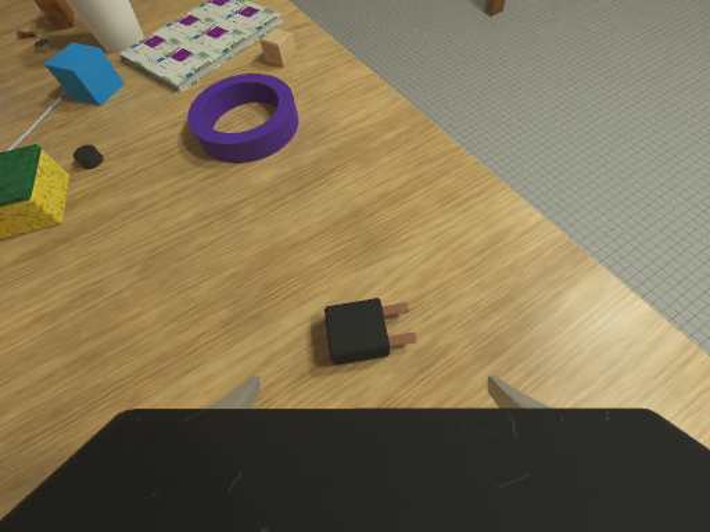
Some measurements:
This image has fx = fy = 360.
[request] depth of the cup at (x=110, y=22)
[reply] 44 centimetres.
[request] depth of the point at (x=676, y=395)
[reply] 22 centimetres.
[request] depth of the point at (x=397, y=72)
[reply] 159 centimetres.
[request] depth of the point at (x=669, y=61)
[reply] 149 centimetres.
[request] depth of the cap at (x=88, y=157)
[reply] 35 centimetres.
